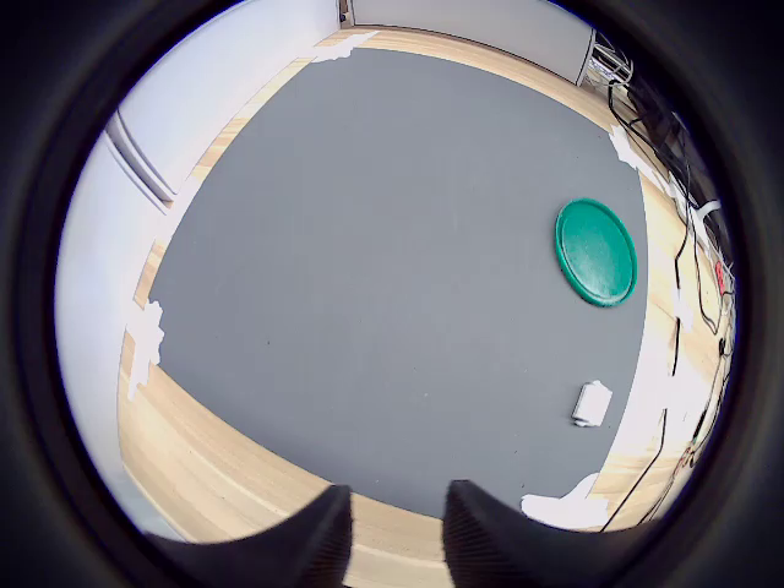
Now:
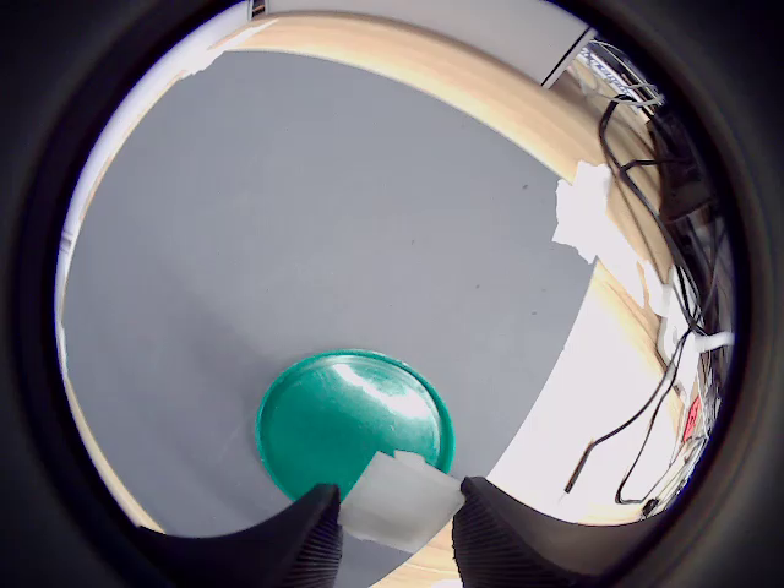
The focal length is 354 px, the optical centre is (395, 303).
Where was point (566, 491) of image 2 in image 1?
[678, 288]
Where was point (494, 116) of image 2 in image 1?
[569, 105]
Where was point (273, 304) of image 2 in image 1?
[536, 182]
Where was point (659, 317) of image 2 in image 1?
[673, 199]
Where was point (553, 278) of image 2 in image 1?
[626, 175]
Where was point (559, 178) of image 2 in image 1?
[607, 132]
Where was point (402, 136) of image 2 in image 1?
[543, 113]
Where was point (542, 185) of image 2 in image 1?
[603, 136]
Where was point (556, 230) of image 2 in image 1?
[618, 155]
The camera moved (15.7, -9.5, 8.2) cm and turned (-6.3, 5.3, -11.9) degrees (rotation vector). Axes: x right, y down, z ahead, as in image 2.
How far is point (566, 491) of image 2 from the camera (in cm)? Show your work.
In image 1: (678, 288)
Lens distortion: too large to triangulate
Depth ≈ 14.6 cm
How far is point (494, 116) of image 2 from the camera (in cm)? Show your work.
In image 1: (569, 105)
Lens distortion: too large to triangulate
Depth ≈ 17.0 cm
